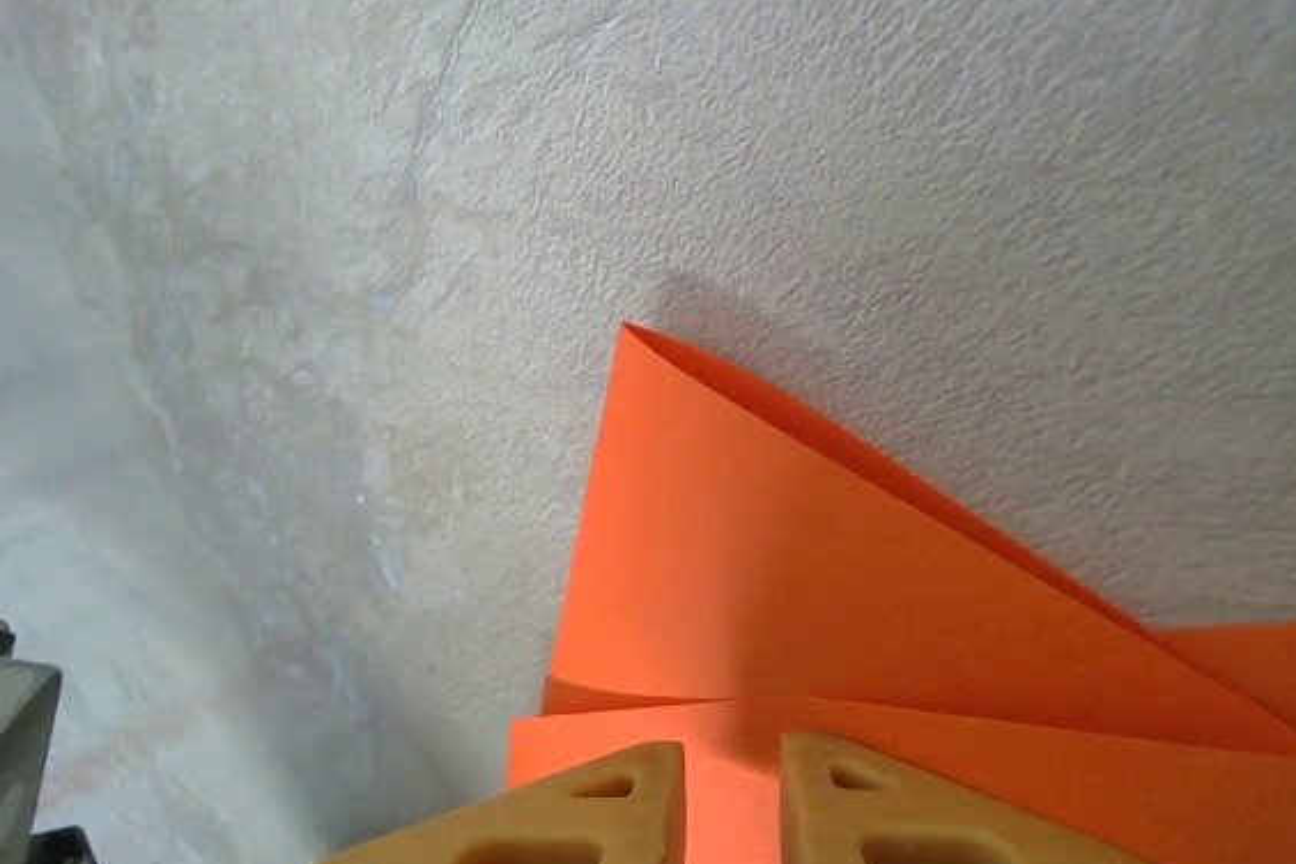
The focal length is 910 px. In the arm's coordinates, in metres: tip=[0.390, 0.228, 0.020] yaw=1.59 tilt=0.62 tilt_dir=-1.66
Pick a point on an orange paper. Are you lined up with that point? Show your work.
Orange paper: at (773, 582)
Spot straight below the gripper: (766, 748)
Gap right in the image ~ 0.000 m
Gap up in the image ~ 0.021 m
Image right, in the arm's axes = (cos(yaw), sin(yaw)) = (cos(1.59), sin(1.59)) = (-0.019, 1.000)
Image up, in the arm's axes = (-sin(yaw), cos(yaw)) = (-1.000, -0.019)
Move = gap right * image right + gap up * image up = 0.000 * (-0.019, 1.000) + 0.021 * (-1.000, -0.019) = (-0.021, 0.000) m
New position = tip + move = (0.390, 0.228) + (-0.021, 0.000) = (0.369, 0.228) m
Distance to move = sqrt((-0.021)**2 + 0.000**2) = 0.021 m
Lined up (within 0.02 m)? 0.021 >= 0.02, so no
